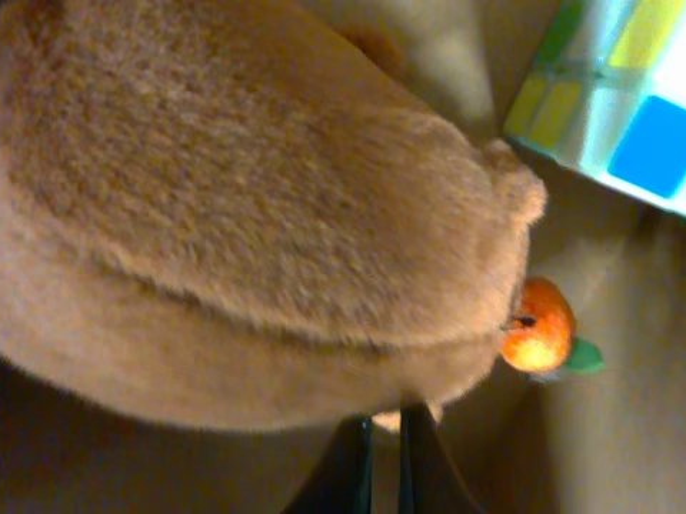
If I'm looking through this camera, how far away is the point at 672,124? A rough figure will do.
About 8 cm

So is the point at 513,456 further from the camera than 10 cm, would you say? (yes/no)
Yes

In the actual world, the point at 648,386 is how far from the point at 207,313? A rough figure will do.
About 12 cm

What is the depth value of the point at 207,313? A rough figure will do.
About 7 cm

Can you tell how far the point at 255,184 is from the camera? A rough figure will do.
About 7 cm

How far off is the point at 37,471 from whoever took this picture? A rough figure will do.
About 14 cm

